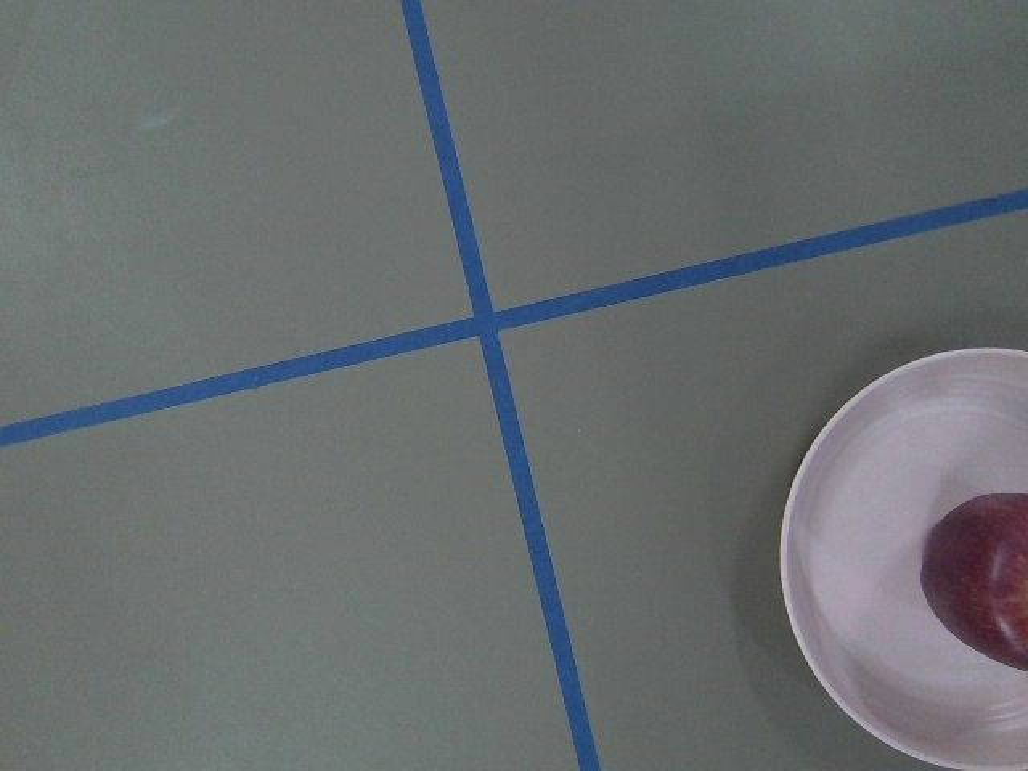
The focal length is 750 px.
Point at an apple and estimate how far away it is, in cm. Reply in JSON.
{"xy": [975, 546], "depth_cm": 32.4}
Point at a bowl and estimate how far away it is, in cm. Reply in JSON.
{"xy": [934, 437], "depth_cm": 37.3}
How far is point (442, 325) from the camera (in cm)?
38.5
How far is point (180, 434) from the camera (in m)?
0.384
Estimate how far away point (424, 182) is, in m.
0.387
